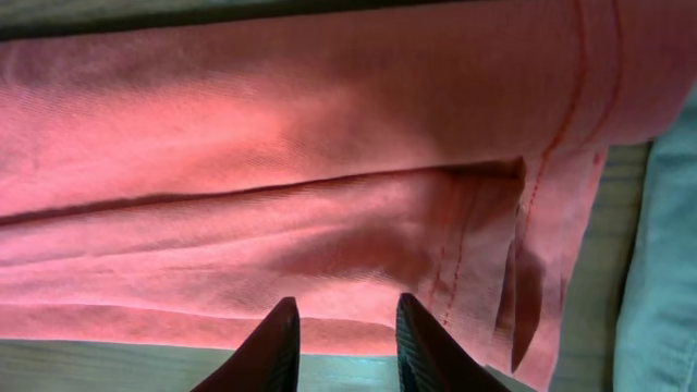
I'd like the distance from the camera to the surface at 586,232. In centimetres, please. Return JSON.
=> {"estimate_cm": 11.9}
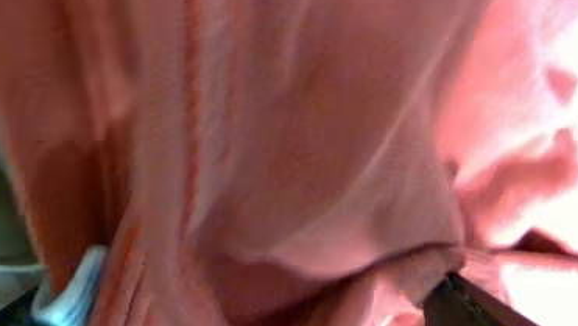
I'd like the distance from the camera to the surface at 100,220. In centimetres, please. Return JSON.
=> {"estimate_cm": 8.4}
